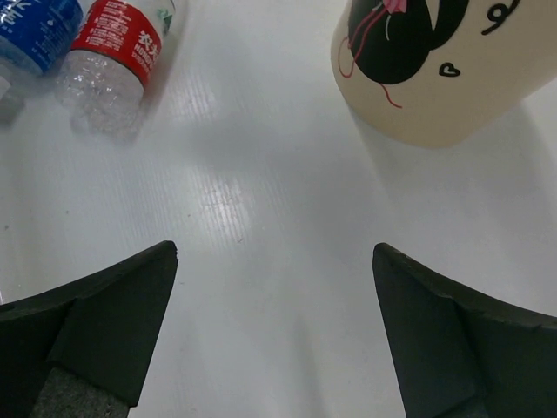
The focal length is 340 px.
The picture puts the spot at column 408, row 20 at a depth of 26 centimetres.
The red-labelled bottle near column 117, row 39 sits 27 centimetres from the camera.
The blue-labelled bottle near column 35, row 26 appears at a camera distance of 28 centimetres.
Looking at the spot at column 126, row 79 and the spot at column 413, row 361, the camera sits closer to the spot at column 413, row 361.
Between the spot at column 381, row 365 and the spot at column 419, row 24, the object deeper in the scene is the spot at column 381, row 365.
